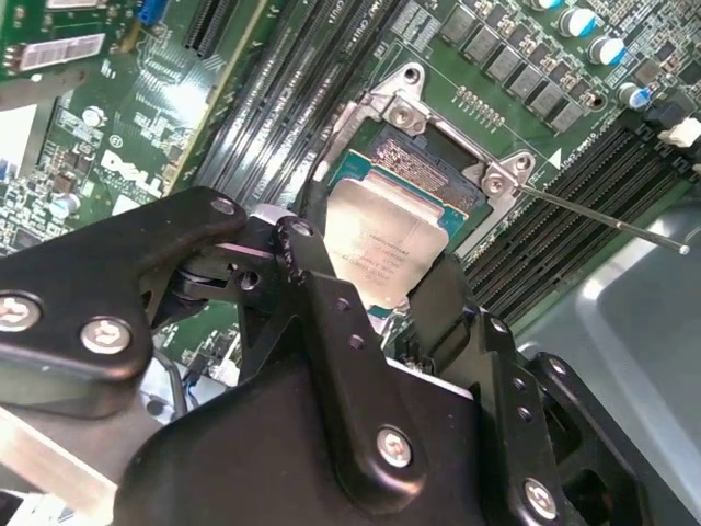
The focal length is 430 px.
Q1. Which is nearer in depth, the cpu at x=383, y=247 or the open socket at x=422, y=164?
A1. The cpu

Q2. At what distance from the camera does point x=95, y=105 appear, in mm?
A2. Approximately 169 mm

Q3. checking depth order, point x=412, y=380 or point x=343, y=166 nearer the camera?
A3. Point x=412, y=380

